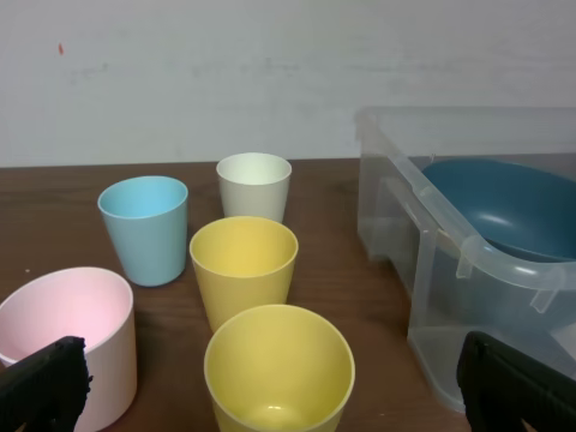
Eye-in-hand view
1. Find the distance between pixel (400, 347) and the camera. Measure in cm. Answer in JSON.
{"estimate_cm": 31.2}
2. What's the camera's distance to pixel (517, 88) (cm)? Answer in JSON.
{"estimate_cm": 60.4}
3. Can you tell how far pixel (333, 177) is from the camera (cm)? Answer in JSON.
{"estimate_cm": 57.2}
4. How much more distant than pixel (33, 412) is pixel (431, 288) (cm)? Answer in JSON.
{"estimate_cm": 19.6}
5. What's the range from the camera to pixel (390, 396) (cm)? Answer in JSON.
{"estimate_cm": 27.4}
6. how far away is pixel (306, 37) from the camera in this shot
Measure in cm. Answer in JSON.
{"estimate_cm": 52.2}
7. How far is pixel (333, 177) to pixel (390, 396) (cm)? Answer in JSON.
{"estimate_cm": 34.9}
